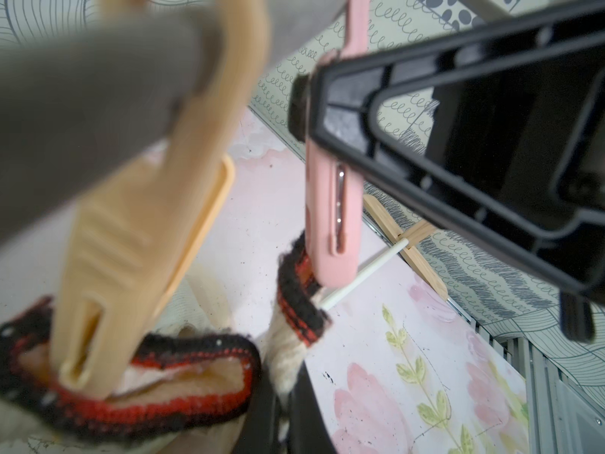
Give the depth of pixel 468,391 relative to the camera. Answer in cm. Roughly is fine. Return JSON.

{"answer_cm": 37}

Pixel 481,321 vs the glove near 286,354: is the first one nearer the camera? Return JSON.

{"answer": false}

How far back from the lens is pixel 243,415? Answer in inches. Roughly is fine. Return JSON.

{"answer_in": 3}

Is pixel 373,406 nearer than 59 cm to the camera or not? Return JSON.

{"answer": true}

